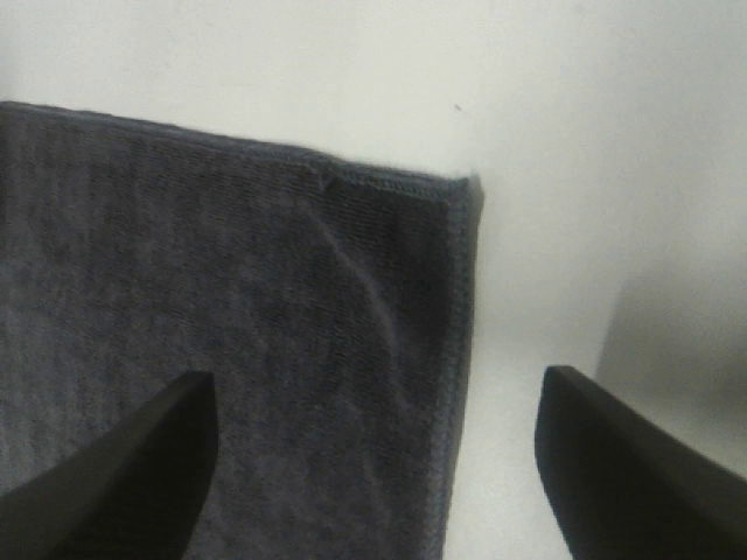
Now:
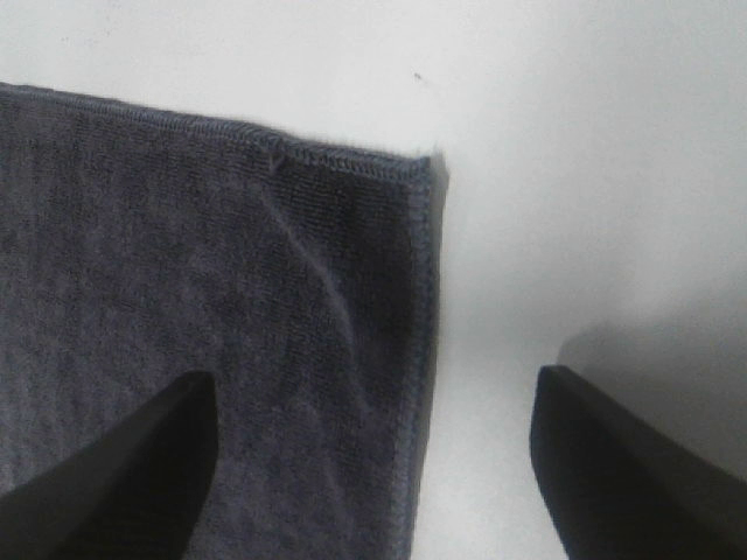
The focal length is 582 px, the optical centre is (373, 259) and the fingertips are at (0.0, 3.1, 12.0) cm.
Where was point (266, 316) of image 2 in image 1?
[310, 321]
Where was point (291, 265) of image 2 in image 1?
[335, 274]
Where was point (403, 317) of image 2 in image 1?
[440, 321]
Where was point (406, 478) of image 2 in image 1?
[442, 470]
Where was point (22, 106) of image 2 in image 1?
[81, 130]
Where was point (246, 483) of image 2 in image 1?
[288, 477]
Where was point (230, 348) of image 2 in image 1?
[275, 350]
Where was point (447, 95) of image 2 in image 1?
[484, 123]
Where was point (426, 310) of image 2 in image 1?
[462, 315]
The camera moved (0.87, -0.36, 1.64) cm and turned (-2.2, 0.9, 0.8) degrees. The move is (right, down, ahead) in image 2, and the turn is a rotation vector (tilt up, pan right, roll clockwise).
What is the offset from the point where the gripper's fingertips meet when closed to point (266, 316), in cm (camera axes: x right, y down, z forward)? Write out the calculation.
Match in image 1: (310, 321)
Lens distortion: small
With the camera's turn undone = (310, 321) rotated by (2.2, -0.9, -0.8) degrees = (302, 300)
Parallax in x = 302 - 266 = 36 px
Pixels from centre = 302 - 373 = -71 px
Depth = (focal length × move right - pixels from centre × move ahead) / parallax = (582 × 0.87 - (-71) × 1.64) / 36 = (506.34 - (-116.44)) / 36 = 622.78 / 36 = 17.3 cm
Right of the camera = (x - centre x) × depth / focal length = (266 - 373) × 17.3 / 582 = -3.2 cm
Down from the camera = (y - centre y) × depth / focal length = (316 - 259) × 17.3 / 582 = 1.7 cm
From the fingertips = (right, down, depth) - fingertips = (-3.2, 1.7, 17.3) - (0.0, 3.1, 12.0) = (-3.2, -1.4, 5.3) cm
Between the fingers? no
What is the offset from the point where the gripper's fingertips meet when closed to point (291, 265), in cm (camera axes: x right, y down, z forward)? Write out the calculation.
Match in image 1: (335, 274)
Lens distortion: small
With the camera's turn undone = (335, 274) rotated by (2.2, -0.9, -0.8) degrees = (326, 252)
Parallax in x = 326 - 291 = 35 px
Pixels from centre = 326 - 373 = -47 px
Depth = (focal length × move right - pixels from centre × move ahead) / parallax = (582 × 0.87 - (-47) × 1.64) / 35 = (506.34 - (-77.08)) / 35 = 583.42 / 35 = 16.7 cm
Right of the camera = (x - centre x) × depth / focal length = (291 - 373) × 16.7 / 582 = -2.4 cm
Down from the camera = (y - centre y) × depth / focal length = (265 - 259) × 16.7 / 582 = 0.2 cm
From the fingertips = (right, down, depth) - fingertips = (-2.4, 0.2, 16.7) - (0.0, 3.1, 12.0) = (-2.4, -2.9, 4.7) cm
Between the fingers? no
